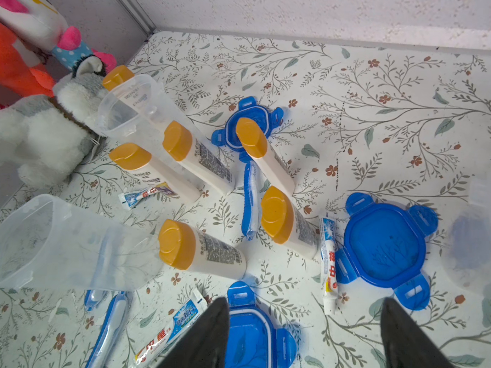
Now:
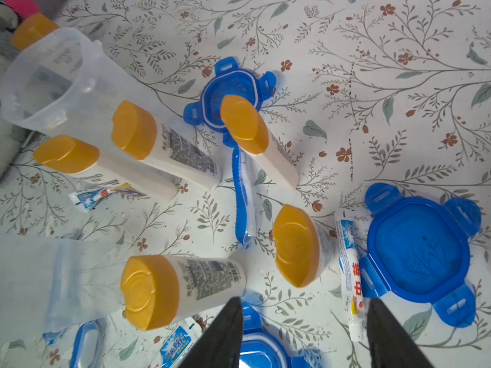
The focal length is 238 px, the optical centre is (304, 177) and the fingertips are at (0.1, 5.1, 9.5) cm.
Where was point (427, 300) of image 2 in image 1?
[389, 285]
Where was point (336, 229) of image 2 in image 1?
[319, 226]
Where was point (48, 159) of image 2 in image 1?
[118, 157]
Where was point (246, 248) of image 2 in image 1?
[249, 240]
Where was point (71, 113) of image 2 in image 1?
[139, 127]
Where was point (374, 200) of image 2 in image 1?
[352, 205]
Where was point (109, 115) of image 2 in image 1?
[162, 130]
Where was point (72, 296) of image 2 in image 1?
[110, 273]
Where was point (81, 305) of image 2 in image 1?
[116, 282]
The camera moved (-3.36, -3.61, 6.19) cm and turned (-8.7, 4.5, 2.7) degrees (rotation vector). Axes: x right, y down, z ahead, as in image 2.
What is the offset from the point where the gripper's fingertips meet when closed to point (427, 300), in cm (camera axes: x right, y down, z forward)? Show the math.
In image 1: (389, 285)
Lens distortion: small
Without the rotation = (389, 285) rotated by (8.7, -4.5, -2.7) degrees = (368, 239)
Shift in y = 239 − 300 = -61 px
Pixels from centre = 239 − 177 = 62 px
Depth = (focal length × move down − pixels from centre × move ahead) ÷ shift = (238 × (-3.61) − 62 × 6.19) ÷ (-61) = (-859.18 − 383.78) ÷ (-61) = -1242.96 ÷ (-61) = 20.4 cm
Right of the camera ≈ 10.6 cm
Down from the camera ≈ 9.8 cm
Offset = (right, down, depth) − fingertips = (10.6, 9.8, 20.4) − (0.1, 5.1, 9.5) = (10.5, 4.7, 10.9) cm
Between the fingers? no
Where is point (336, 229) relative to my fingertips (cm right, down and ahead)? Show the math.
In image 1: (319, 226)
Lens distortion: small
Without the rotation = (319, 226) rotated by (8.7, -4.5, -2.7) degrees = (302, 189)
Shift in y = 189 − 229 = -40 px
Pixels from centre = 189 − 177 = 12 px
Depth = (focal length × move down − pixels from centre × move ahead) ÷ shift = (238 × (-3.61) − 12 × 6.19) ÷ (-40) = (-859.18 − 74.28) ÷ (-40) = -933.46 ÷ (-40) = 23.3 cm
Right of the camera ≈ 3.1 cm
Down from the camera ≈ 4.7 cm
Offset = (right, down, depth) − fingertips = (3.1, 4.7, 23.3) − (0.1, 5.1, 9.5) = (3.0, -0.4, 13.8) cm
Between the fingers? no
